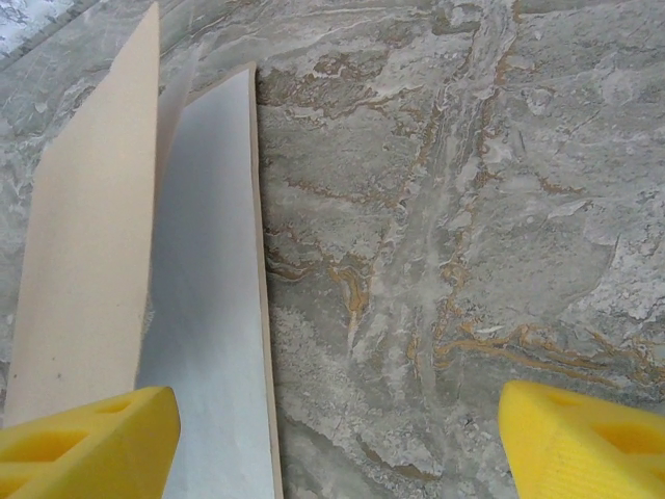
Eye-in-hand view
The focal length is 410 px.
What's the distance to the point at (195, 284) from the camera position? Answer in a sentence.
That's 25.8 cm.
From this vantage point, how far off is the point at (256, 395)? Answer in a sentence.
I'd estimate 21.6 cm.
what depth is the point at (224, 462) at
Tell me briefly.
Approximately 21.6 cm.
